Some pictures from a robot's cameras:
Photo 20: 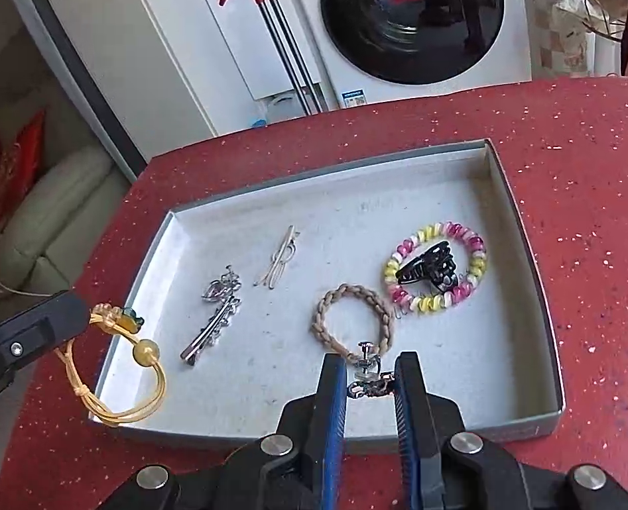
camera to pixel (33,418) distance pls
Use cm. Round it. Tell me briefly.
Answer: It's roughly 32 centimetres from the lens.
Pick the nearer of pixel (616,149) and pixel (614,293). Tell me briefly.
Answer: Pixel (614,293), it seems.
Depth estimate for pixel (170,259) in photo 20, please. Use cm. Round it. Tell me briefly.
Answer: 36 centimetres or so.
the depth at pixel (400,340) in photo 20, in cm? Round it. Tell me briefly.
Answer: The depth is 24 centimetres.
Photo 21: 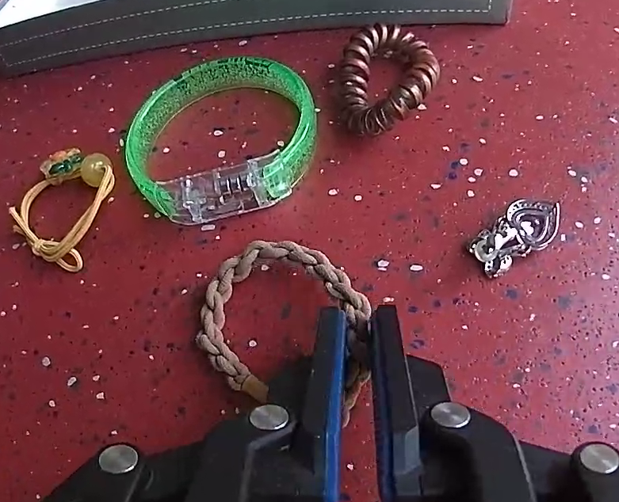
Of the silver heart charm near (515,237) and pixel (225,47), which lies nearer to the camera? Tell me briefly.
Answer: It looks like the silver heart charm near (515,237) is nearer.
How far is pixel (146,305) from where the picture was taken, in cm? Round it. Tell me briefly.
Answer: That's 16 centimetres.
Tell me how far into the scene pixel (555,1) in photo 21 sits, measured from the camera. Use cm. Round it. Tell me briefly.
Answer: Its depth is about 21 centimetres.
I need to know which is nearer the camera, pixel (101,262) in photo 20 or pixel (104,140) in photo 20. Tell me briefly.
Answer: Pixel (101,262) in photo 20, by the look of it.
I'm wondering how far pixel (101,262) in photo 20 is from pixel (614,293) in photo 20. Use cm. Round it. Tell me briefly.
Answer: About 51 centimetres.
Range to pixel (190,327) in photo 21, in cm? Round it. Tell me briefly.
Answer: Depth: 15 centimetres.
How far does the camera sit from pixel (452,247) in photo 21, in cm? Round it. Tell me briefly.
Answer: 15 centimetres or so.
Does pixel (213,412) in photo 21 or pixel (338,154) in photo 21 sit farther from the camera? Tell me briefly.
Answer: Pixel (338,154) in photo 21 is further.
